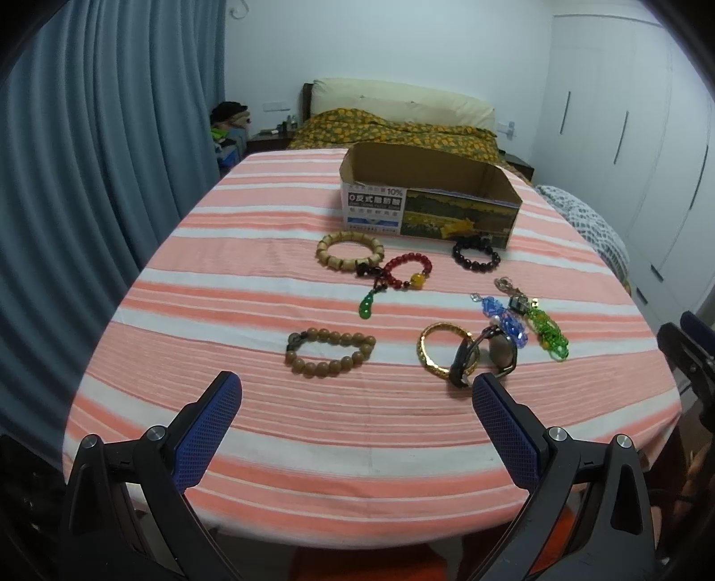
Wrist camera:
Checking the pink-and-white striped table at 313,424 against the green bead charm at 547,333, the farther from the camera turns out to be the green bead charm.
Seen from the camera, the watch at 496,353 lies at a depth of 252 millimeters.
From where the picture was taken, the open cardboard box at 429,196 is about 363 millimeters away.
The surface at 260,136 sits 2122 millimeters from the camera.
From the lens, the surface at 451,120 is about 1990 millimeters away.
